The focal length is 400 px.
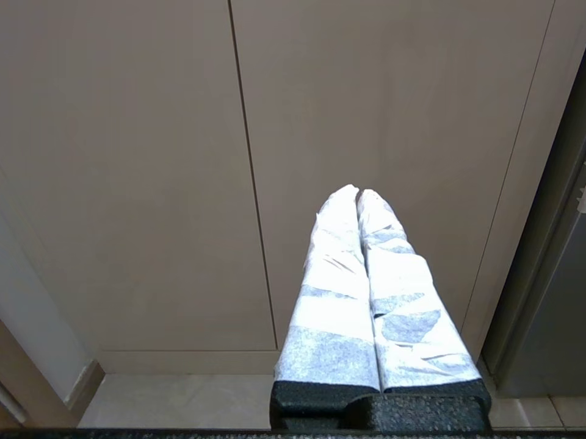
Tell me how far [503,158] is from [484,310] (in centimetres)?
51.7

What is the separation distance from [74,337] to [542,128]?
1.483m

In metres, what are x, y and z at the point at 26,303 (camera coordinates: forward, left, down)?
(1.186, 0.763, 0.242)

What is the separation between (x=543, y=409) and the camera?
1.194m

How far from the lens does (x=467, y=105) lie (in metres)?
0.792

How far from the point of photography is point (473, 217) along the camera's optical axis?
0.951 metres

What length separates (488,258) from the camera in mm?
1030

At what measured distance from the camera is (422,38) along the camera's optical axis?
28.57 inches

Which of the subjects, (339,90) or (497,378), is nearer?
(339,90)

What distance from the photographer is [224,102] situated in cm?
83.2

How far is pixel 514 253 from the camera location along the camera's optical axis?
3.340 feet

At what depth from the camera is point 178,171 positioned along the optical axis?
0.938 meters

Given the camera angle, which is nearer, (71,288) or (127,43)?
(127,43)

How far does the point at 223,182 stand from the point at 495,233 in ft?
2.267

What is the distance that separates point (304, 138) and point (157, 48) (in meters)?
0.332

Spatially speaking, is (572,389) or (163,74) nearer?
(163,74)

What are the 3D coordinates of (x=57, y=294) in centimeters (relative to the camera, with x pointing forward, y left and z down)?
(124.0, 70.7, 22.7)
